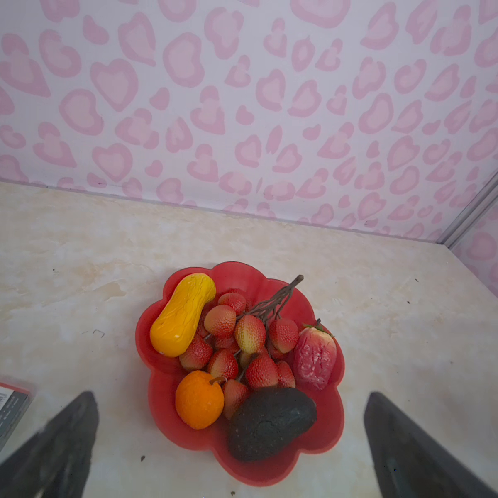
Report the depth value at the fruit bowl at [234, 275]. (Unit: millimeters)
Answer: 423 mm.
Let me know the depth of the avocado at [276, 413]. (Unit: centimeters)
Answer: 26.6 cm.
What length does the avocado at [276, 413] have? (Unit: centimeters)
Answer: 8.8 cm.
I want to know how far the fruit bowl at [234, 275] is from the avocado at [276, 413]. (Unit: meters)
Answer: 0.194 m.
